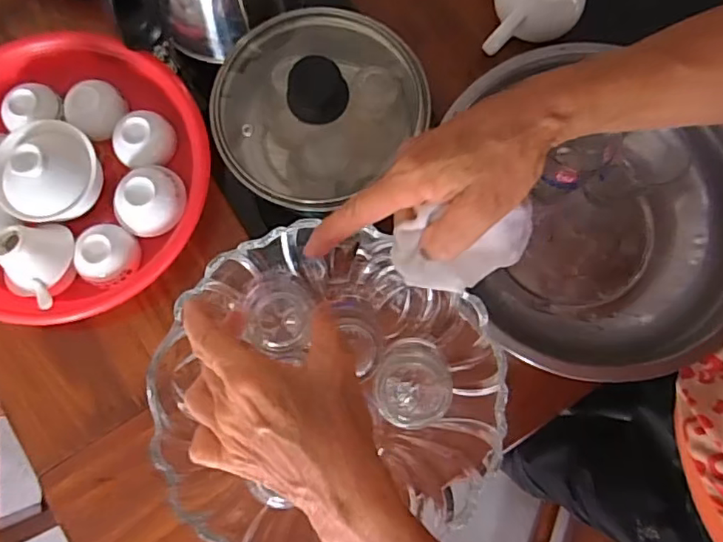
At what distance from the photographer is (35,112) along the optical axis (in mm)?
513

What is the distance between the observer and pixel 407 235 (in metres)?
0.33

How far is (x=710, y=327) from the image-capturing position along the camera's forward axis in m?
0.43

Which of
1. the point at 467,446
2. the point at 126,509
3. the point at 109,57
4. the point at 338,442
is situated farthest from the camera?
the point at 109,57

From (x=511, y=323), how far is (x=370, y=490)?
216 mm

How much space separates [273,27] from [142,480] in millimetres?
377

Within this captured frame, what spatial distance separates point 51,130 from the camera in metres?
0.48

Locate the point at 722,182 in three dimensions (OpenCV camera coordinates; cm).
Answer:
(27.0, -6.7, 43.7)

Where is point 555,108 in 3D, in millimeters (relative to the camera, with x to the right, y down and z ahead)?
(96, -80, 288)

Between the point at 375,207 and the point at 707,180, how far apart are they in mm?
282

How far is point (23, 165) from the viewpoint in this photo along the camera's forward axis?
0.46m

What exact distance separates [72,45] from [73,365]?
0.919ft

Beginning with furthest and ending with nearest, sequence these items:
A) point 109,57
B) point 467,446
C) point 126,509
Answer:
point 109,57
point 126,509
point 467,446

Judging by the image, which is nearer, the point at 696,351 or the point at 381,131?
the point at 696,351

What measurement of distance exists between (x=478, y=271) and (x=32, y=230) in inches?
14.41

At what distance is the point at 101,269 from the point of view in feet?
1.58

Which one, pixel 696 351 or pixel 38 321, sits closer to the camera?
pixel 696 351

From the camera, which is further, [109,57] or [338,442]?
[109,57]

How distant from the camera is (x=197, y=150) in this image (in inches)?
20.05

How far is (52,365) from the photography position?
0.48 m

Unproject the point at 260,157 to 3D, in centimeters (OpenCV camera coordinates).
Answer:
(-8.4, -9.5, 48.7)

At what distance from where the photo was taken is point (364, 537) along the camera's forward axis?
269 mm

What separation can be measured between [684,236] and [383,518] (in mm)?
363
